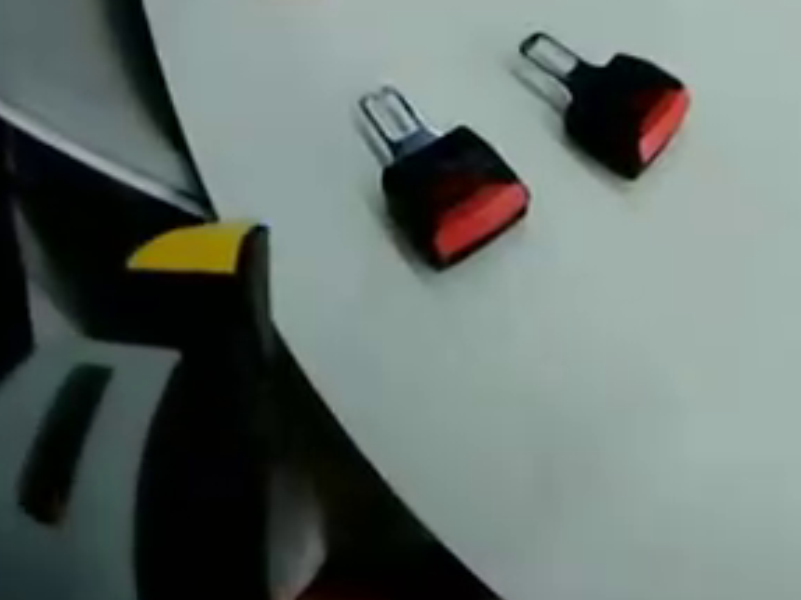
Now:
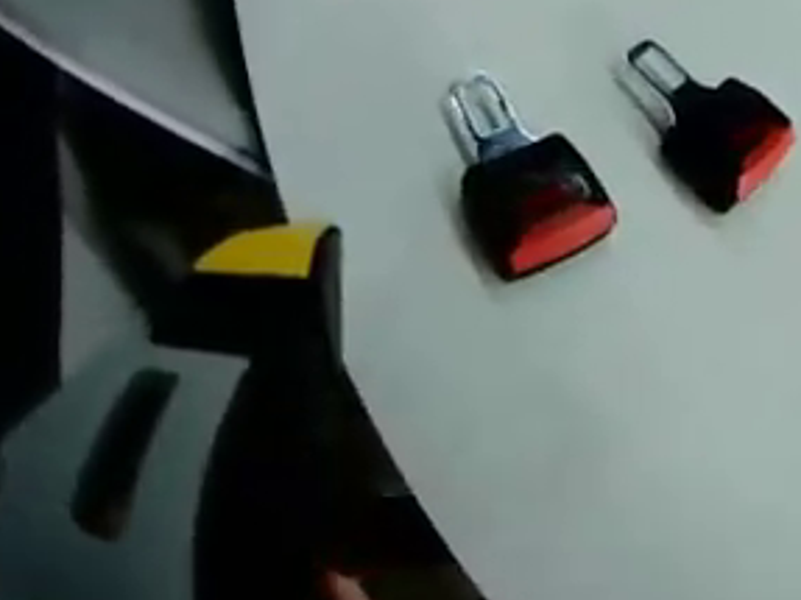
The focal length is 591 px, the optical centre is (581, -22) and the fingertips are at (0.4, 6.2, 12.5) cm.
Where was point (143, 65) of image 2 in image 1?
[83, 117]
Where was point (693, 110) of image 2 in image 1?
[588, 88]
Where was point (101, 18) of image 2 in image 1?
[40, 76]
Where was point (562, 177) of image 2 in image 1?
[472, 164]
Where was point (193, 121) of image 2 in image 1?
[134, 166]
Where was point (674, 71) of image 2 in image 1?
[565, 56]
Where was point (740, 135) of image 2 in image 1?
[635, 102]
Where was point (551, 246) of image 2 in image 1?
[472, 230]
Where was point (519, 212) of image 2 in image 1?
[436, 202]
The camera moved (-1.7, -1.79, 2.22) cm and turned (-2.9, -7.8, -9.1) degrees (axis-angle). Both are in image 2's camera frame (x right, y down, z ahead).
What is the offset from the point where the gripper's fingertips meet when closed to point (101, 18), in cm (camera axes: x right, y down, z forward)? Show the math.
Match in image 1: (40, 76)
Lens distortion: too large to triangulate
Estimated depth ≈ 16.8 cm
Right of the camera ≈ -18.1 cm
Down from the camera ≈ 1.5 cm
Offset = (right, down, depth) − fingertips = (-18.1, 1.5, 16.8) − (0.4, 6.2, 12.5) = (-18.5, -4.7, 4.3) cm
Between the fingers? no
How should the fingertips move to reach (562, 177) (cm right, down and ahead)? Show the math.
Match in image 1: (472, 164)
Lens distortion: small
With the camera's turn undone = (472, 164) rotated by (2.9, 7.8, 9.1) degrees = (530, 116)
Parallax in y = 116 − 177 = -61 px
Pixels from centre = 116 − (-22) = 138 px
Depth = (focal length × move down − pixels from centre × move ahead) ÷ parallax = (591 × (-1.79) − 138 × 2.22) ÷ (-61) = (-1057.89 − 306.36) ÷ (-61) = -1364.25 ÷ (-61) = 22.4 cm
Right of the camera ≈ -0.8 cm
Down from the camera ≈ 7.9 cm
Offset = (right, down, depth) − fingertips = (-0.8, 7.9, 22.4) − (0.4, 6.2, 12.5) = (-1.2, 1.7, 9.9) cm
Between the fingers? no
